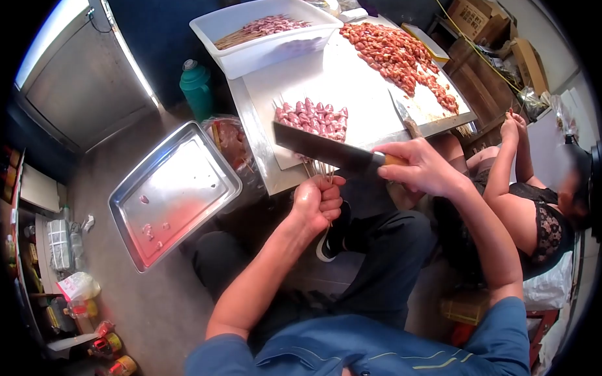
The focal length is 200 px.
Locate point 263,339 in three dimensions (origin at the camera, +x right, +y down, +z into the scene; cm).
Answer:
(-7.0, 27.9, 28.8)

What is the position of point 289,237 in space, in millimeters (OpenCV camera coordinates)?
(-17, 76, 300)

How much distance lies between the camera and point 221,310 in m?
0.256

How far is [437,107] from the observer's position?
498mm

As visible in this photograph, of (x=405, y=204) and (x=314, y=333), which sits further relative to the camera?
(x=405, y=204)

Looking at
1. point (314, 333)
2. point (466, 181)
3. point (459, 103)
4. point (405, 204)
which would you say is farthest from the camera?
point (405, 204)

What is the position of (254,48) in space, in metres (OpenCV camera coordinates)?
(-0.102, -0.306, 0.351)

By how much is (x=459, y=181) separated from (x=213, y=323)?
42.4cm

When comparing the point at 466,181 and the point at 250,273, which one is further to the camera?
the point at 250,273

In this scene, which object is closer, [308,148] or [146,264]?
[308,148]

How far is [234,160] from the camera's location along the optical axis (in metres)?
0.630

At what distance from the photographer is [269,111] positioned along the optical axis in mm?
408

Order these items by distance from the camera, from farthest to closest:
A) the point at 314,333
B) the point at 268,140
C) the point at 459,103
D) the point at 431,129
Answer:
the point at 459,103, the point at 431,129, the point at 268,140, the point at 314,333

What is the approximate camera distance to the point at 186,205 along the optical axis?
1.848 feet

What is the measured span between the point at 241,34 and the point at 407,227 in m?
0.705

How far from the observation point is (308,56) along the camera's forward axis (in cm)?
47.5

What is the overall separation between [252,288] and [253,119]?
1.062 feet

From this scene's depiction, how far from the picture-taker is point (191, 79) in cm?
63.0

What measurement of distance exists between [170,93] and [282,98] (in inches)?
34.40

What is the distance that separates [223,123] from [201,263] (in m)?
0.462

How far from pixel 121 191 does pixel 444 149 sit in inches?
45.93

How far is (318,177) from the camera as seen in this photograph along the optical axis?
34.1 cm

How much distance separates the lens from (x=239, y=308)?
0.842 feet
